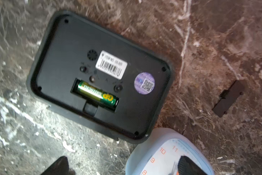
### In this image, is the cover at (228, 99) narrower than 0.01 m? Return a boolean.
False

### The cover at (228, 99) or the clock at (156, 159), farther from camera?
cover

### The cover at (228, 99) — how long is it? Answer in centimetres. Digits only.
6.4

